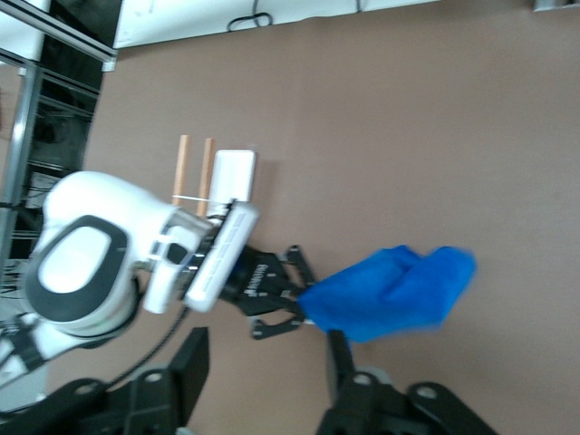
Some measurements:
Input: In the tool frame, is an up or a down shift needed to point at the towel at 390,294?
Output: Down.
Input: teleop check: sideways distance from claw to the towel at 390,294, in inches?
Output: Right by 5.0 inches.
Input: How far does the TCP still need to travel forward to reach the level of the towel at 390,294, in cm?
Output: 24.1 centimetres.
